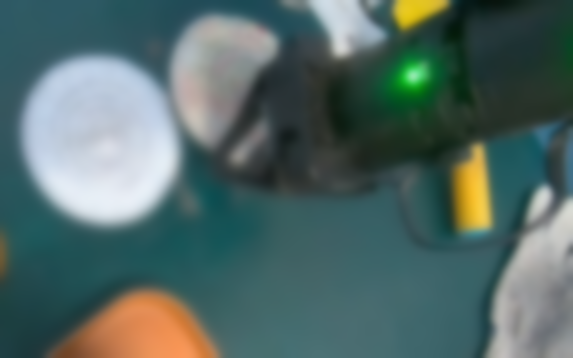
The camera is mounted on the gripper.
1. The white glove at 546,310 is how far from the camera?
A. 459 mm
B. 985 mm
A. 459 mm
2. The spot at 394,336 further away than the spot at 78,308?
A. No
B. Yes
B. Yes
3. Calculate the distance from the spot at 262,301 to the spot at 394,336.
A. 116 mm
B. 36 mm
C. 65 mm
A. 116 mm
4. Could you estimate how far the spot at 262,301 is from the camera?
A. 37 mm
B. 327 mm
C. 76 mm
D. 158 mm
B. 327 mm
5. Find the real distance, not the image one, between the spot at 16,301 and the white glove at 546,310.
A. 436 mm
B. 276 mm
A. 436 mm
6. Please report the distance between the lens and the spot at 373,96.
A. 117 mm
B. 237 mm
B. 237 mm
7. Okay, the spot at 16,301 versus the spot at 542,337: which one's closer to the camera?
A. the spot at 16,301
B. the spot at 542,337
A. the spot at 16,301
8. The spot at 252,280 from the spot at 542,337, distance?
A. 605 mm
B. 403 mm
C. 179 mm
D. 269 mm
D. 269 mm
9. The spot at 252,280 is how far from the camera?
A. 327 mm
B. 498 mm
A. 327 mm
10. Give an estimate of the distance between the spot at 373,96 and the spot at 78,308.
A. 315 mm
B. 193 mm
B. 193 mm
